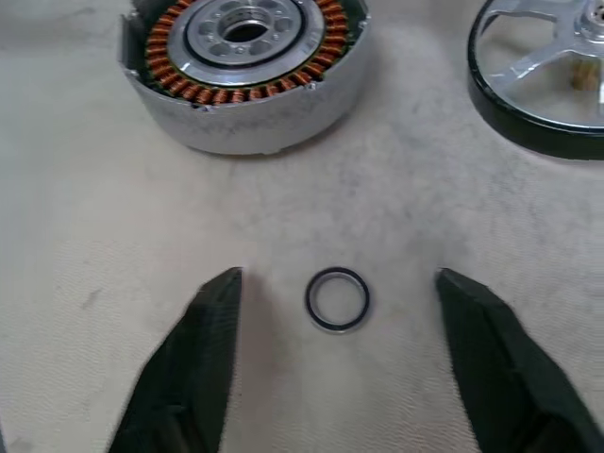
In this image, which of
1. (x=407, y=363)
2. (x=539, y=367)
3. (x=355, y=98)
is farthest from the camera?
(x=355, y=98)

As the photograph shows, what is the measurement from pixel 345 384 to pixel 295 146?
0.266ft

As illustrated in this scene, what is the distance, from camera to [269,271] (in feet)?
0.376

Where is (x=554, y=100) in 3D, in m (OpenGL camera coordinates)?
(0.089, 0.043, -0.127)

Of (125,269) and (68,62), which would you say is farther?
(68,62)

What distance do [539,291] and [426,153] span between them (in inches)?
2.17

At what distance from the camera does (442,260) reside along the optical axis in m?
0.111

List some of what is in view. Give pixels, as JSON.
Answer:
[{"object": "small ring", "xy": [336, 300]}]

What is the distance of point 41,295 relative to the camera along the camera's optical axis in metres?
0.119

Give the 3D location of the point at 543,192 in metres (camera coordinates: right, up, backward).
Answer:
(0.078, 0.010, -0.117)

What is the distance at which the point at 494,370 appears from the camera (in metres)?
0.071

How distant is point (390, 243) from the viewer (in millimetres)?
115

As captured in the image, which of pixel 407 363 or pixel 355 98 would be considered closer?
pixel 407 363

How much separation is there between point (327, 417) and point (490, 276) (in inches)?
2.38

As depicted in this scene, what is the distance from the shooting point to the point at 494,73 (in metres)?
0.129

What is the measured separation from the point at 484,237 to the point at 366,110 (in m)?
0.062

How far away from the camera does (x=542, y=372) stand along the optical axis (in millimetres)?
66

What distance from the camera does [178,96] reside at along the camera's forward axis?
0.409ft
